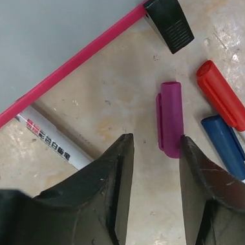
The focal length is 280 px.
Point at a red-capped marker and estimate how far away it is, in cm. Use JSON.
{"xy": [227, 97], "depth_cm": 14.6}
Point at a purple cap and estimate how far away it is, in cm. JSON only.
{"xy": [171, 119], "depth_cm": 15.1}
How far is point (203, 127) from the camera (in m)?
0.161
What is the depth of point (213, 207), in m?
0.066
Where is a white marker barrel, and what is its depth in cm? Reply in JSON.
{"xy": [52, 139], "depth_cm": 15.0}
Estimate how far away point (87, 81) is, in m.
0.152
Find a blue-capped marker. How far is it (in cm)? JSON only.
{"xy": [225, 139], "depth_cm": 15.3}
